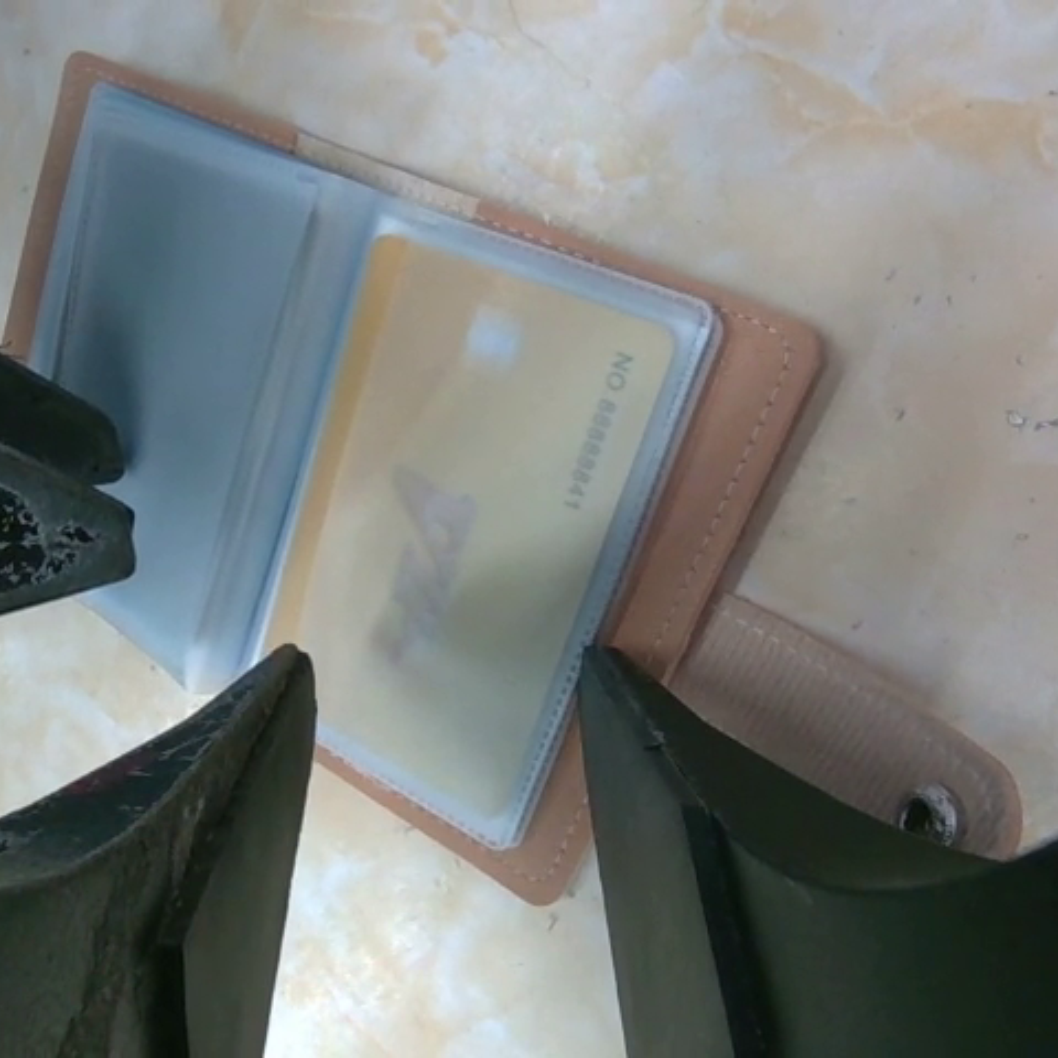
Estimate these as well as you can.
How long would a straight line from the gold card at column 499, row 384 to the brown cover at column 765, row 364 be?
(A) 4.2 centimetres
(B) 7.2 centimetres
(A) 4.2 centimetres
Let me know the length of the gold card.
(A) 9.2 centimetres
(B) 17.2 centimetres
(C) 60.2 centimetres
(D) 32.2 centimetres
(A) 9.2 centimetres
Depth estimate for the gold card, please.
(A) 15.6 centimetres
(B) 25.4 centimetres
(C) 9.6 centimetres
(A) 15.6 centimetres
